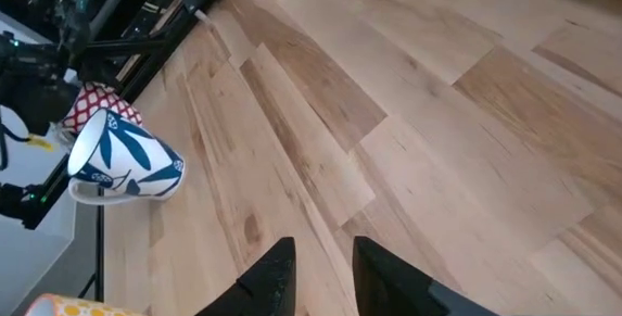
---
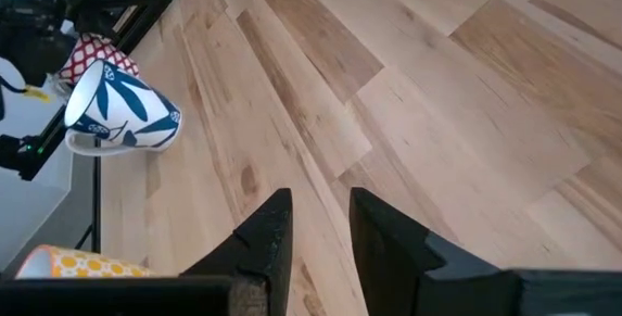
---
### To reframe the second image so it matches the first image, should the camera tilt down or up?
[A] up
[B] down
A

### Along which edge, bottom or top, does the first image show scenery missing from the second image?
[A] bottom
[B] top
B

